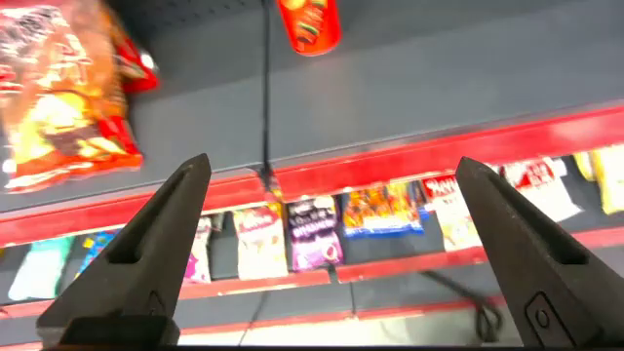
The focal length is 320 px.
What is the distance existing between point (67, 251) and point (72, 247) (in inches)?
0.53

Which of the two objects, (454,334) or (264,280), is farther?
(454,334)

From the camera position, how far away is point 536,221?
9.1 cm

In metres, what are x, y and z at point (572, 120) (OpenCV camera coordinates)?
(0.234, -0.053, 0.283)

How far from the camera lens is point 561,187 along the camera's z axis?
0.628 metres

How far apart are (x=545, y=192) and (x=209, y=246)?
0.746 meters

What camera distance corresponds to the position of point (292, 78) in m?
0.392

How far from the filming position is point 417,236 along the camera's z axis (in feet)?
2.186

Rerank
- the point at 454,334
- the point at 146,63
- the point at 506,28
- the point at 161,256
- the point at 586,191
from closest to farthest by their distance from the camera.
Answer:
the point at 161,256 < the point at 506,28 < the point at 146,63 < the point at 586,191 < the point at 454,334

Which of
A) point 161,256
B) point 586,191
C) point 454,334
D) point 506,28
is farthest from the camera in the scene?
point 454,334

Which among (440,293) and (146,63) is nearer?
(146,63)

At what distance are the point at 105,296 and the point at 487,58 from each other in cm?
38.6

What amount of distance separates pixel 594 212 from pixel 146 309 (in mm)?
808

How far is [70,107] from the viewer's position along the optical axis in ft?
1.153

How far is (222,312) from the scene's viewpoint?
1.085 meters

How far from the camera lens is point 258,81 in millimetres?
403

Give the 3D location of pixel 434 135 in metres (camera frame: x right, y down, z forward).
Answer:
(0.118, -0.043, 0.303)

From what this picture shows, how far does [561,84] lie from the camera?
30.0cm

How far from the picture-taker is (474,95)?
1.037ft

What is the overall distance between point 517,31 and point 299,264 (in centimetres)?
54.8

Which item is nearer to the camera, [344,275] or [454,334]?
[344,275]

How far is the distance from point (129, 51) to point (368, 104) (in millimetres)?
343

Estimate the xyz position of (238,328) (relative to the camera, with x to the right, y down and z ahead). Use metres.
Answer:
(-0.238, 0.491, 1.060)
